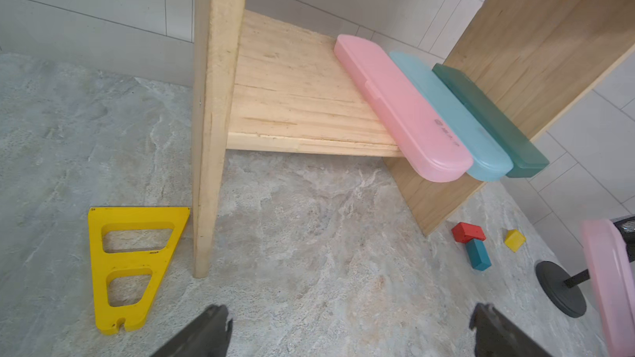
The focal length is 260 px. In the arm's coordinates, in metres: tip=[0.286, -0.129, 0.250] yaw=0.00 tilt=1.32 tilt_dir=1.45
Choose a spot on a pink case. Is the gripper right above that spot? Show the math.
Pink case: at (439, 157)
Going straight down, the gripper lands: below the picture
Offset right in the picture ≈ 0.094 m
Offset up in the picture ≈ 0.143 m
Picture right, in the arm's axes = (cos(yaw), sin(yaw)) = (cos(0.00), sin(0.00)) = (1.000, 0.000)
Picture up, in the arm's axes = (-sin(yaw), cos(yaw)) = (0.000, 1.000)
Move = offset right × picture right + offset up × picture up = 0.094 × (1.000, 0.000) + 0.143 × (0.000, 1.000) = (0.094, 0.143) m
New position = tip + move = (0.286, -0.129) + (0.094, 0.143) = (0.380, 0.014) m
Length of the move = √(0.094² + 0.143²) = 0.171 m
Lined up (within 0.02 m)? 0.171 ≥ 0.02, so no
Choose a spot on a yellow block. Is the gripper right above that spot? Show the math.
Yellow block: at (114, 265)
Going straight down, the gripper lands: below the picture
Offset right in the picture ≈ -0.161 m
Offset up in the picture ≈ 0.097 m
Picture right, in the arm's axes = (cos(yaw), sin(yaw)) = (cos(0.00), sin(0.00)) = (1.000, 0.000)
Picture up, in the arm's axes = (-sin(yaw), cos(yaw)) = (0.000, 1.000)
Move = offset right × picture right + offset up × picture up = -0.161 × (1.000, 0.000) + 0.097 × (0.000, 1.000) = (-0.161, 0.097) m
New position = tip + move = (0.286, -0.129) + (-0.161, 0.097) = (0.125, -0.032) m
Length of the move = √((-0.161)² + 0.097²) = 0.188 m
Lined up (within 0.02 m)? 0.188 ≥ 0.02, so no
